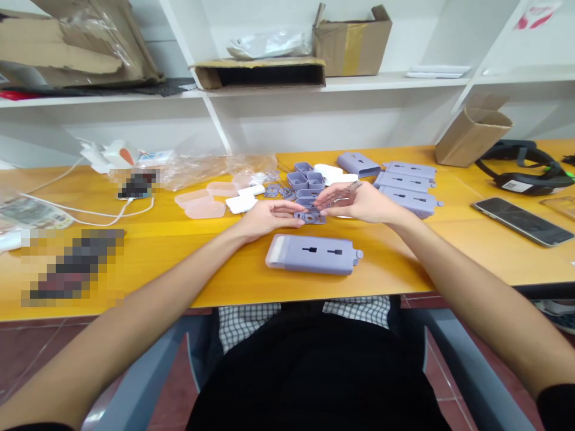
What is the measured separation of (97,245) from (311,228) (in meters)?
0.423

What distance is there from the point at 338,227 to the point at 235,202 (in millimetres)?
240

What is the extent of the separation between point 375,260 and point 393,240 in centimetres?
6.8

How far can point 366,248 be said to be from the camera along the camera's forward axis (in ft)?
1.128

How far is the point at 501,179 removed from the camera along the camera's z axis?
16.89 inches

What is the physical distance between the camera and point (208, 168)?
0.556 metres

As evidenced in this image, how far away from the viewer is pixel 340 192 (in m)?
0.303

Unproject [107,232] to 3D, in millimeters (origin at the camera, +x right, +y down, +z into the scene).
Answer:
(-357, 45, 414)

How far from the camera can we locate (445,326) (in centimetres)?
32.6

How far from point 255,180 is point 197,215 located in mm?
177

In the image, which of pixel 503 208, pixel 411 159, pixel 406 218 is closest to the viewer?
pixel 406 218

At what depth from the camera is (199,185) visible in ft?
1.731

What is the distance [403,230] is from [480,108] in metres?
0.593

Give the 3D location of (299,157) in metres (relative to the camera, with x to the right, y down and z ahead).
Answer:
(0.038, -0.235, 0.579)

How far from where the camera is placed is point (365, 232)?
37.6 cm

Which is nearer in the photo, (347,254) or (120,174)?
(347,254)

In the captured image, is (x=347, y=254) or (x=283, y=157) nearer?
(x=347, y=254)

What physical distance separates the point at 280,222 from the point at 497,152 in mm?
721

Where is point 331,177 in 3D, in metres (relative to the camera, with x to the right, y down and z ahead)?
(0.113, -0.128, 0.480)

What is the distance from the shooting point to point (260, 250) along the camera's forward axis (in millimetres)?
354

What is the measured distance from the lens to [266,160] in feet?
1.797

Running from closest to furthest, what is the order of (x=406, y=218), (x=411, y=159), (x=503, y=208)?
(x=406, y=218), (x=503, y=208), (x=411, y=159)

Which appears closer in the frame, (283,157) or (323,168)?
(323,168)
